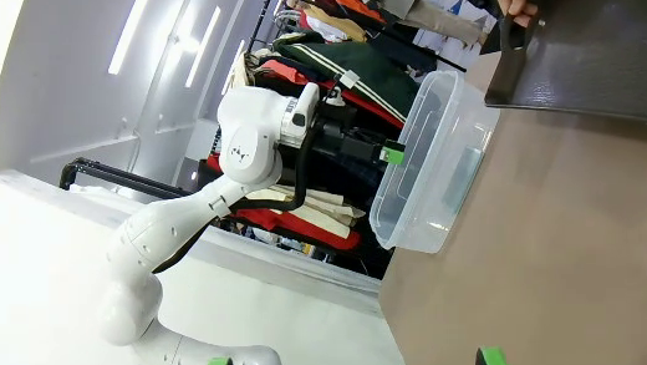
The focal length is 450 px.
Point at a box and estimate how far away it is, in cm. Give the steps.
Pixel: (434, 163)
Edges: (400, 247), (467, 83)
Size in the image = sqrt((467 - 400)^2 + (247 - 83)^2) = 177 px
True size: about 29.2 cm
Depth = focal length * true size / size in the image = 450 * 29.2 / 177 = 74.2 cm
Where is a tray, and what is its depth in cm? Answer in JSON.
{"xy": [627, 26], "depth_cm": 41.2}
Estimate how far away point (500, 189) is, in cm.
65.4
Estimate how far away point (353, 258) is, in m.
2.60
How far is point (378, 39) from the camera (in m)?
3.18
